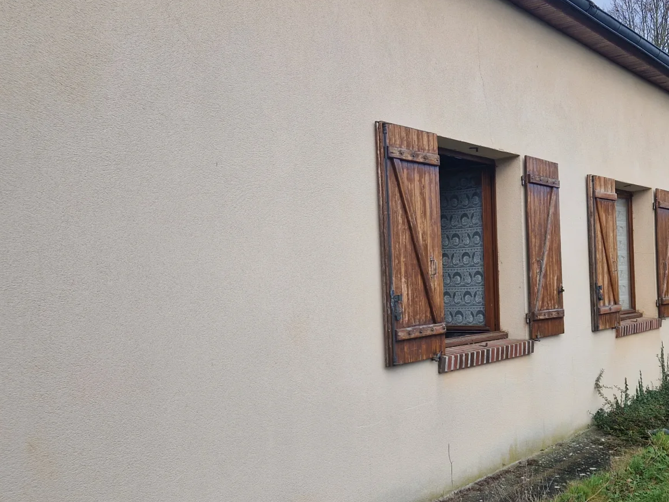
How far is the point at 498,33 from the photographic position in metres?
4.98

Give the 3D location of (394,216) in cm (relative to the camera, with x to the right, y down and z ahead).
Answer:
(35, -20, 394)

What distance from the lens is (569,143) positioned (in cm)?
577

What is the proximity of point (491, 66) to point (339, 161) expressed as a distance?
184cm

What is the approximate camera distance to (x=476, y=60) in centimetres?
474

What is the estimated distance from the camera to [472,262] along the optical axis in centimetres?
534

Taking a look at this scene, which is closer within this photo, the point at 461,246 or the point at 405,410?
the point at 405,410

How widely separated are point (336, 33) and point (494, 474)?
9.84 ft

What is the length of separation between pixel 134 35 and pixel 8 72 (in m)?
0.53

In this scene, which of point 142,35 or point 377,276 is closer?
point 142,35

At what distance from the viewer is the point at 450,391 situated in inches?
167

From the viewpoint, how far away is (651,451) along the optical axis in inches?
183

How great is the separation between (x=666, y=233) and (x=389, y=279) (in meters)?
4.93

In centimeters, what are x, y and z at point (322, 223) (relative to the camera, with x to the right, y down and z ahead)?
(-5, -14, 352)

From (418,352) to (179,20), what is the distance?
2143mm

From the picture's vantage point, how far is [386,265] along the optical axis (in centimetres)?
385

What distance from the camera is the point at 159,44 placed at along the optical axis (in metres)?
2.90

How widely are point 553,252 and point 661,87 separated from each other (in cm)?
349

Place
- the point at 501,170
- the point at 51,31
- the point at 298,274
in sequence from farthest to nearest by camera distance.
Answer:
the point at 501,170 > the point at 298,274 > the point at 51,31

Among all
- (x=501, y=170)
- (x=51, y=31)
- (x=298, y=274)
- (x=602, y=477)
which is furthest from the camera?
(x=501, y=170)

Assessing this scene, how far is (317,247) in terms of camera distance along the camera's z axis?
11.4ft

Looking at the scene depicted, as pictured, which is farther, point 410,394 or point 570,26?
point 570,26

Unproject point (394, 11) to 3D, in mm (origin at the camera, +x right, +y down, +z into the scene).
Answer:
(360, -1395, 4082)
